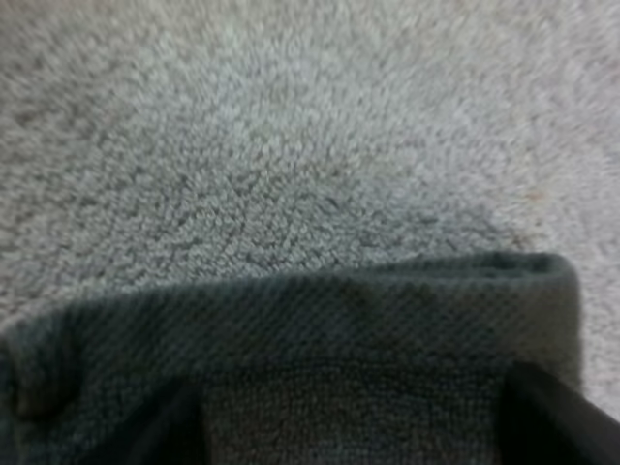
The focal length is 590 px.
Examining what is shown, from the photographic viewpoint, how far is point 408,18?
0.406 feet

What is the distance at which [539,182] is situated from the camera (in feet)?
0.430

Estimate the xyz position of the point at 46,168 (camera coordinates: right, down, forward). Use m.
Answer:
(-0.053, -0.014, 0.115)

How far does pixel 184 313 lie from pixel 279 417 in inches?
0.99

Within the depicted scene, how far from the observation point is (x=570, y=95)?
0.428 feet

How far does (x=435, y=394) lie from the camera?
10.4cm

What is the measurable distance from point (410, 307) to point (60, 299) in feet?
0.225

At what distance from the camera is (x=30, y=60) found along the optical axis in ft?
0.368

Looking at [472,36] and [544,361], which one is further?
[472,36]

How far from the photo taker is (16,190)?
11.4 centimetres

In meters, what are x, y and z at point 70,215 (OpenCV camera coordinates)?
(-0.049, -0.005, 0.117)

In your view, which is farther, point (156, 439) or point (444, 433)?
point (444, 433)

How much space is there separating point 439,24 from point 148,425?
0.096 metres

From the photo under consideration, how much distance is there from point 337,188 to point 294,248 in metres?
0.016

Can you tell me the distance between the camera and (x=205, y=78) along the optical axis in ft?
0.385

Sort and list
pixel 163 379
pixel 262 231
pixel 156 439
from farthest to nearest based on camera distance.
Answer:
pixel 262 231 → pixel 163 379 → pixel 156 439

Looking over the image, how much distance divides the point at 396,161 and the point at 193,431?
0.067 meters

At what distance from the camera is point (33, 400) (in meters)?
0.099

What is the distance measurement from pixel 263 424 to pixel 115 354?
0.029 meters

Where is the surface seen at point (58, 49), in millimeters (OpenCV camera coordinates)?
(-50, -37, 113)

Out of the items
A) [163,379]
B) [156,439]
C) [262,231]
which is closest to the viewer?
[156,439]

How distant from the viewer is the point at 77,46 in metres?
0.113
